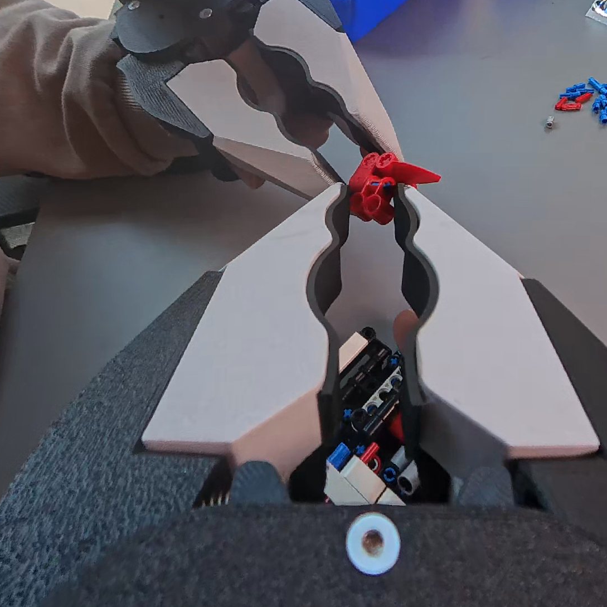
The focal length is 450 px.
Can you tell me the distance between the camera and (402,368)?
0.21 meters

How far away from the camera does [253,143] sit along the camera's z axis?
0.17 metres

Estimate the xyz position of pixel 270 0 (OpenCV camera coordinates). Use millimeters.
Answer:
(-14, -134, 183)

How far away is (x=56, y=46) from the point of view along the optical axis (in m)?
0.31

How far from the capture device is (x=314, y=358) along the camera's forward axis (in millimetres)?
79

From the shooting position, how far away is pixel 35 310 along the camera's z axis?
29.7 centimetres

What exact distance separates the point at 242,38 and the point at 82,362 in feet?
0.62

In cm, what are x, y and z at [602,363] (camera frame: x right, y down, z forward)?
(5.1, 1.0, 7.1)

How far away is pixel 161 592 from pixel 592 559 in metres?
0.04

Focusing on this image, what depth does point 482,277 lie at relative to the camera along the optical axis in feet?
0.29

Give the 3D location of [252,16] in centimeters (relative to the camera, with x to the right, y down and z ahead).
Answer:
(-2.3, -13.0, 19.0)

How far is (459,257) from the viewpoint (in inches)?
3.76

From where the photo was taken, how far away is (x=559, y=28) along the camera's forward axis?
1.218 ft

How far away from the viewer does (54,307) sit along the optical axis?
0.30 m
